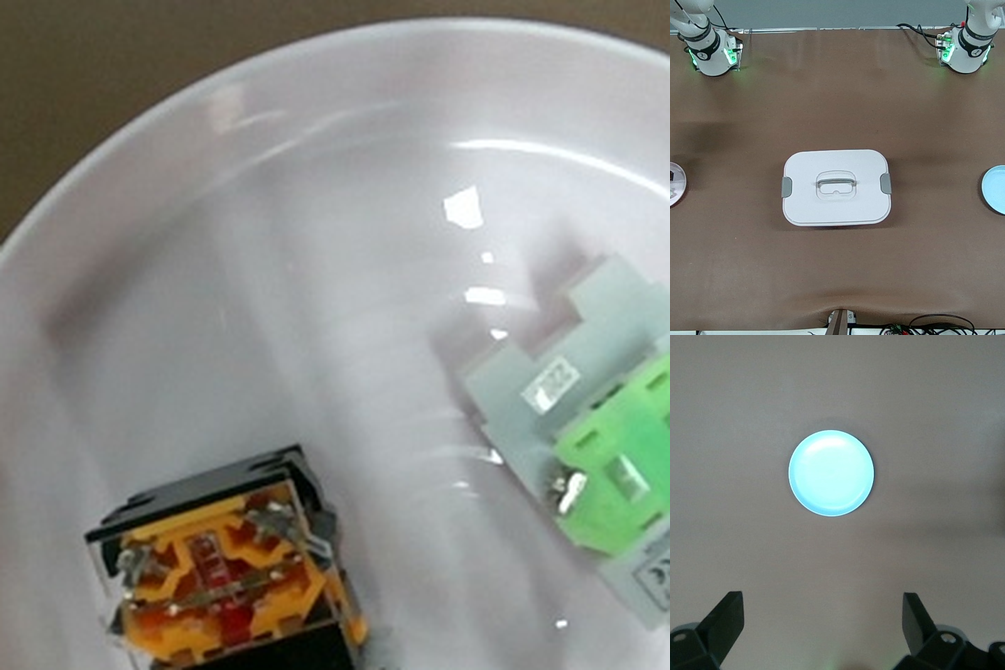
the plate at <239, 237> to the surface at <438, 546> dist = 6 centimeters.
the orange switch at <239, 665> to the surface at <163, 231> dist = 7 centimeters.
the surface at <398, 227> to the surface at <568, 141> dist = 3 centimeters.
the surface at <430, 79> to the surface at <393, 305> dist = 4 centimeters.
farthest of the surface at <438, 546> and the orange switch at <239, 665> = The surface at <438, 546>.
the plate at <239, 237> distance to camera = 16 centimeters.
